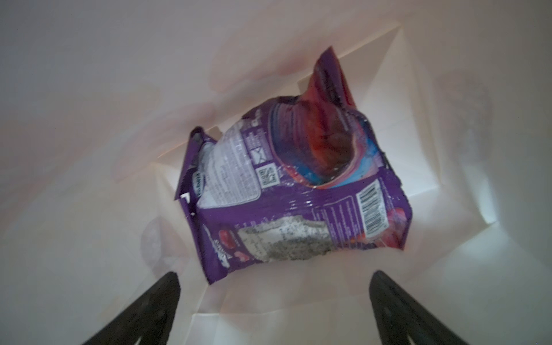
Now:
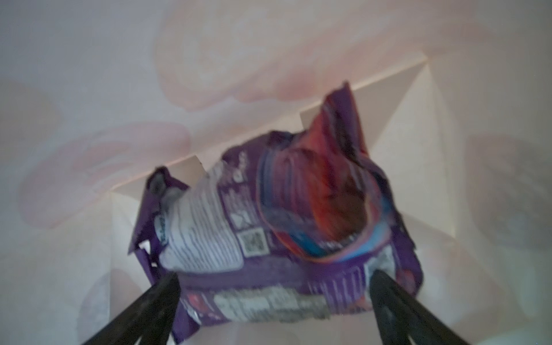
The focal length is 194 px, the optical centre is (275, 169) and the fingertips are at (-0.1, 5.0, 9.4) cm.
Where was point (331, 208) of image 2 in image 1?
[325, 145]
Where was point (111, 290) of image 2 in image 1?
[160, 230]
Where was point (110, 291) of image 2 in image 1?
[159, 230]
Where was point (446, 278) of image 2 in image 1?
[432, 213]
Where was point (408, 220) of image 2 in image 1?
[394, 162]
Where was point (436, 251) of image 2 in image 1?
[425, 195]
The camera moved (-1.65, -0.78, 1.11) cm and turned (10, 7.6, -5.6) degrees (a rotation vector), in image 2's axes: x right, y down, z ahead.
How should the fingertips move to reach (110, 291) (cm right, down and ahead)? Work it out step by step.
In image 1: (159, 230)
Lens distortion: small, but non-square pixels can throw off triangulation
Depth by eye ≈ 18.2 cm
Right of the camera ≈ -15.6 cm
Down from the camera ≈ 10.8 cm
From the fingertips = (right, down, depth) - fingertips = (-15.6, 10.8, 18.2) - (-0.1, 5.0, 9.4) = (-15.5, 5.8, 8.8) cm
Would closing now pinch that exact spot? no
